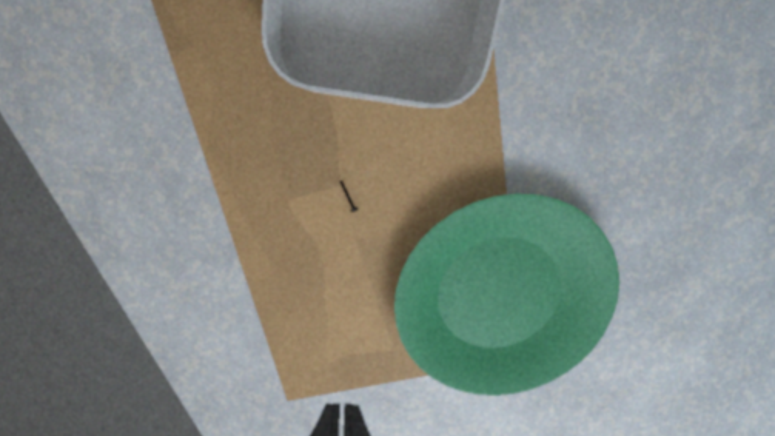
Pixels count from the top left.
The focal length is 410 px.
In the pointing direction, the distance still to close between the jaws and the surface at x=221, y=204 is 0.265 m.
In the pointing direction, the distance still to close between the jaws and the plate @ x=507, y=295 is 0.261 m.
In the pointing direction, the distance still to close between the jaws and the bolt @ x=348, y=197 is 0.260 m.
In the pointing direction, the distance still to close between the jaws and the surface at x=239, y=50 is 0.266 m.
